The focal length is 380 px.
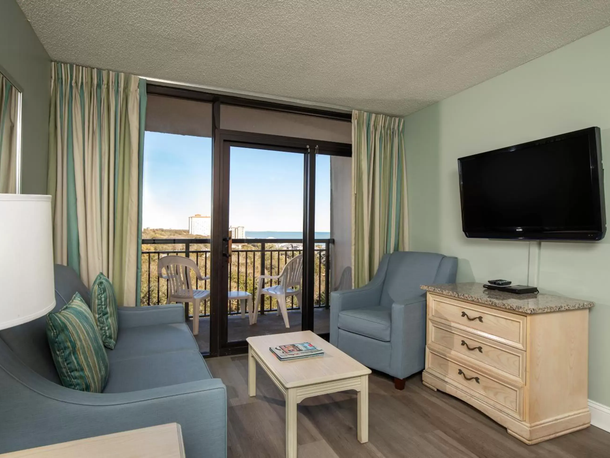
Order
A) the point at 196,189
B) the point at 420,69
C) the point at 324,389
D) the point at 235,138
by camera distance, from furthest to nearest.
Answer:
1. the point at 196,189
2. the point at 235,138
3. the point at 420,69
4. the point at 324,389

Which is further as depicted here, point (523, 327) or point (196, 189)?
point (196, 189)

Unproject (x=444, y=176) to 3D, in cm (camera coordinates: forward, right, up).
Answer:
(360, 131, 49)

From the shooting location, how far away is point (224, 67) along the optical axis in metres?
2.96

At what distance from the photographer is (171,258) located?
396cm

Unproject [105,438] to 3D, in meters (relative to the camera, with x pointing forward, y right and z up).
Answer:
(1.05, -0.55, -0.58)

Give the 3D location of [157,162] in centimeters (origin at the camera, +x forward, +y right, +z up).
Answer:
(418, -163, 73)

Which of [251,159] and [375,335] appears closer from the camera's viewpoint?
[375,335]

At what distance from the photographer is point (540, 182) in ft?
8.39

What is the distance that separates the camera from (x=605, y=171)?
7.77 ft

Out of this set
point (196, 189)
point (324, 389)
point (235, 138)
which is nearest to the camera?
point (324, 389)

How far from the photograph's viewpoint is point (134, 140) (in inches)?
122

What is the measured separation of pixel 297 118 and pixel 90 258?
7.58 feet

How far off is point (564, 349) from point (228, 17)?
9.11ft

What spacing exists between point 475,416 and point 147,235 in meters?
3.48

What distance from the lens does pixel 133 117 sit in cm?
310

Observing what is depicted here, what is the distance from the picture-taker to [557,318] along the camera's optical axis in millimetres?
2228

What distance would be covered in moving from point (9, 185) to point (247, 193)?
200cm

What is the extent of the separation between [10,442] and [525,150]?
10.1 feet

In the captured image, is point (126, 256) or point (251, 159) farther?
point (251, 159)

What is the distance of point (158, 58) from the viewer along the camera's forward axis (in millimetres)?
2804

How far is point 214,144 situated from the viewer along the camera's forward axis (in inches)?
137

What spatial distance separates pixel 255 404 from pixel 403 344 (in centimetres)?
115
